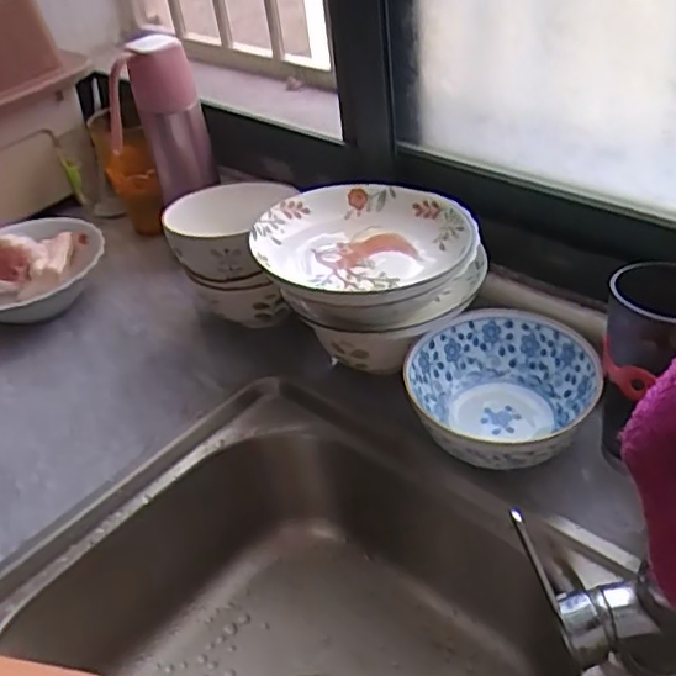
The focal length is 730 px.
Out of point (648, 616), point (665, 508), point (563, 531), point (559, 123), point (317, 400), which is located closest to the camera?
point (665, 508)

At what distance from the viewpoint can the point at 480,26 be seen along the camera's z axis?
58.7cm

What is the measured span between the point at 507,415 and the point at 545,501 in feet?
0.304

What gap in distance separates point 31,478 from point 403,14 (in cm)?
51.1

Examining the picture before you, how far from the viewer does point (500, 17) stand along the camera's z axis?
573 mm

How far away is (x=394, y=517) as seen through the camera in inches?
27.27

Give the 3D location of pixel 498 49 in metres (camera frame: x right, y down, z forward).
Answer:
(0.134, -0.239, 0.597)

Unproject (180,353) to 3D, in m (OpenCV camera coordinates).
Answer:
(-0.164, 0.016, 0.770)

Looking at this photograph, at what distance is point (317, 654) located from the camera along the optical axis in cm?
67.1

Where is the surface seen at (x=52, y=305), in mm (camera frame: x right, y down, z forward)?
(-300, -34, 781)

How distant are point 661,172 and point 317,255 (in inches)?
10.93

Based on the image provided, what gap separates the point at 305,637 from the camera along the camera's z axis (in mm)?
677

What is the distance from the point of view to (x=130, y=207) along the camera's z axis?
3.213 ft

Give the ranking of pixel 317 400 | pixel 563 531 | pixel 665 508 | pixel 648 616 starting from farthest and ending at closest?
1. pixel 317 400
2. pixel 563 531
3. pixel 648 616
4. pixel 665 508

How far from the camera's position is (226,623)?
0.675 m

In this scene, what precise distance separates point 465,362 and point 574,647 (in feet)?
0.900

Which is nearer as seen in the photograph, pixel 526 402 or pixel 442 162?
pixel 526 402

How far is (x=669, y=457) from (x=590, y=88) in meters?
0.409

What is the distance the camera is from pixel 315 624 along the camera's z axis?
0.678m

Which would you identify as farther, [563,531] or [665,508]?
[563,531]

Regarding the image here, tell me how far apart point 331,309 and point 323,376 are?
14.7cm

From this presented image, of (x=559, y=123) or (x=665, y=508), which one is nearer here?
(x=665, y=508)

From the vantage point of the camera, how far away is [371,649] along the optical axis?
0.657 metres
